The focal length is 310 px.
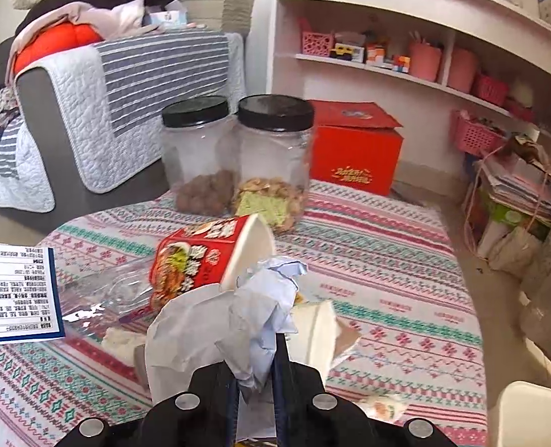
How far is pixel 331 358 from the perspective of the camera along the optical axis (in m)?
0.228

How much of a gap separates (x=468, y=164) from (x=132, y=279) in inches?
45.49

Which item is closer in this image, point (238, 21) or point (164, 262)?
point (164, 262)

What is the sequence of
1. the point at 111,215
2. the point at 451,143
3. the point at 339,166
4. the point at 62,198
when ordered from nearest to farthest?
1. the point at 111,215
2. the point at 62,198
3. the point at 339,166
4. the point at 451,143

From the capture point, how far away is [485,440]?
0.612 ft

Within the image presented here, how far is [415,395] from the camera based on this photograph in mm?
233

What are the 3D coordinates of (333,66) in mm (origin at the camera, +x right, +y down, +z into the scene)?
(217, -588, 1039)

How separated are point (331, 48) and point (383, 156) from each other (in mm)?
409

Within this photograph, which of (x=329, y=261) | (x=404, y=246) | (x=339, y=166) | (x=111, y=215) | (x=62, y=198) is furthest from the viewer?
(x=339, y=166)

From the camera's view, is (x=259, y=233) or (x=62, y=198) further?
(x=62, y=198)

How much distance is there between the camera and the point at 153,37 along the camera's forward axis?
0.591 m

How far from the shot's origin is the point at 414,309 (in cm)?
32.1

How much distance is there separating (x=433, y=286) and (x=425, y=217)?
0.544ft

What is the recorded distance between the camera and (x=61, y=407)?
18.9 cm

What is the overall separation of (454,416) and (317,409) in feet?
0.809

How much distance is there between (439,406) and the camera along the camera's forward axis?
221 mm

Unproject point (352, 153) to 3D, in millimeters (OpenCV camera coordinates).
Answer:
(210, -195, 820)

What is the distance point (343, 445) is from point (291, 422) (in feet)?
0.054

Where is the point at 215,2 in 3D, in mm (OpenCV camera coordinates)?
(-171, -700, 778)

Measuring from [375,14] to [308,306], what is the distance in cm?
106.5

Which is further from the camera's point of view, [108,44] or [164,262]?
[108,44]

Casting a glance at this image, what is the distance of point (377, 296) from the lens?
0.336 m

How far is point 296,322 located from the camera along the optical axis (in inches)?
8.05
